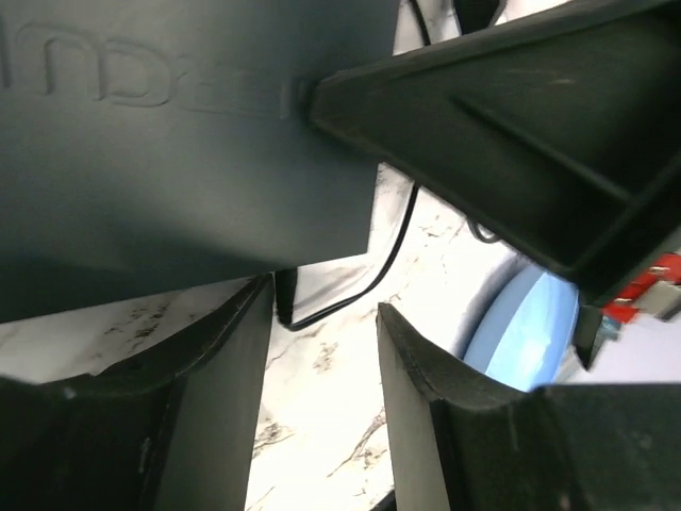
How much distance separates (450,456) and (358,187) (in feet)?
0.325

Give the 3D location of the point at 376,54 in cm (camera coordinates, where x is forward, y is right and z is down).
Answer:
(12.8, 1.0, -6.3)

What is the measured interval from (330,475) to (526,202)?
7.43 inches

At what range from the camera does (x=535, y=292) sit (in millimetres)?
356

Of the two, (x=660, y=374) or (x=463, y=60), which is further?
(x=660, y=374)

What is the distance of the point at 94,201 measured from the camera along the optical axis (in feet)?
0.281

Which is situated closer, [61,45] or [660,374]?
[61,45]

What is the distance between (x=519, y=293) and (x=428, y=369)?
233 mm

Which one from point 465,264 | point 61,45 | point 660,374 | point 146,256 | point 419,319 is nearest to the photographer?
point 61,45

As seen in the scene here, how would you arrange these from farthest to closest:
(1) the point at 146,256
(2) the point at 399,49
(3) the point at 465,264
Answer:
(3) the point at 465,264
(2) the point at 399,49
(1) the point at 146,256

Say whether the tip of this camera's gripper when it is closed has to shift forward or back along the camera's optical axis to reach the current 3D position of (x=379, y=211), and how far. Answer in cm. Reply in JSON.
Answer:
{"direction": "forward", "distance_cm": 4.3}

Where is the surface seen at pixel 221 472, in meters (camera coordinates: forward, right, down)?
(0.083, -0.024, 0.042)

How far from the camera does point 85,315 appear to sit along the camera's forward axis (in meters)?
0.115

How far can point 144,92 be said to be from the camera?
86 millimetres

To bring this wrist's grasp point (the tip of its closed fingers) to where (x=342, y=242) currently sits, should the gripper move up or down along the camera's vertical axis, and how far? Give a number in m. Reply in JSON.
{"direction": "up", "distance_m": 0.025}

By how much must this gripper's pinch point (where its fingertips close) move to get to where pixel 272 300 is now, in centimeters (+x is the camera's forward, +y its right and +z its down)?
(0.0, -1.9, -0.4)

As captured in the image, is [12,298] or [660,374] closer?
[12,298]

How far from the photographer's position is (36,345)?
109 millimetres

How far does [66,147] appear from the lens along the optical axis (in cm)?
7.9

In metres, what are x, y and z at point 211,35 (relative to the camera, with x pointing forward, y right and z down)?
(0.092, -0.029, -0.050)

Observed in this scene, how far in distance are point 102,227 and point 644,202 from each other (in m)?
0.119

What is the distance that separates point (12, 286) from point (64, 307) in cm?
1.0

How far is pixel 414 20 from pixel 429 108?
91 millimetres

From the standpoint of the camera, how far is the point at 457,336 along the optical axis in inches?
11.45

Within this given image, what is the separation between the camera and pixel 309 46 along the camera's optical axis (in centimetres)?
11.0

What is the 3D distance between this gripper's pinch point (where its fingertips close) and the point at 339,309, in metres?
0.044

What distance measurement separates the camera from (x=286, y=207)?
0.121 metres
